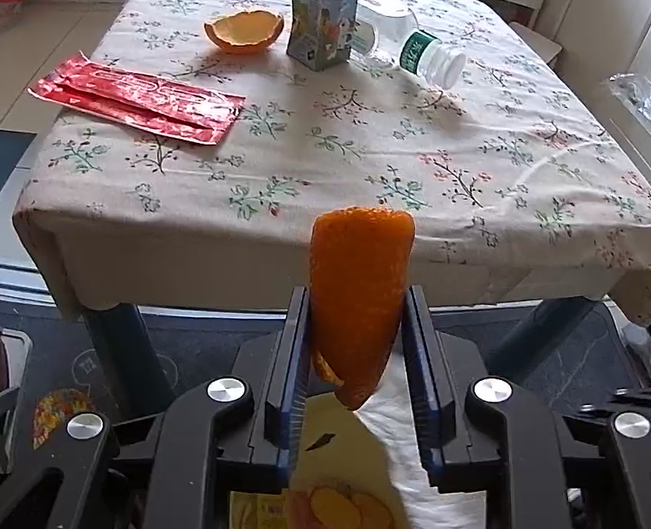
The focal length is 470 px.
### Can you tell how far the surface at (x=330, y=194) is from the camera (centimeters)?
27.4cm.

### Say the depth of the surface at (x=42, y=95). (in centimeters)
26.9cm.

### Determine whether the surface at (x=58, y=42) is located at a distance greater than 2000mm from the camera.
No.

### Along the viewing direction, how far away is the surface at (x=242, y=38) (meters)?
0.365m.

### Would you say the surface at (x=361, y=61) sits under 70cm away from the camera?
Yes.

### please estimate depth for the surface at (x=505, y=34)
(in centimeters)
53.7cm.

